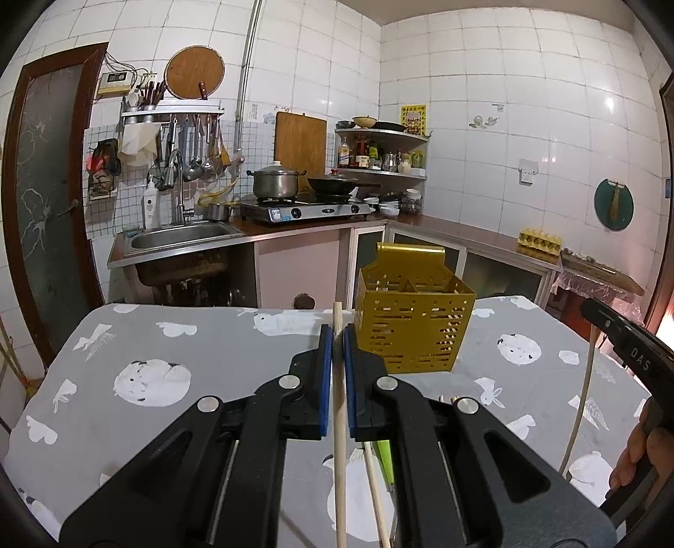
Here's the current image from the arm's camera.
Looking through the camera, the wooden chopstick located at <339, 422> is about 10cm away.
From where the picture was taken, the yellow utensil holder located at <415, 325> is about 32cm away.
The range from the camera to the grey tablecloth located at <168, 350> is 32cm.
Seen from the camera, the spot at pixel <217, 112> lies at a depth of 114cm.
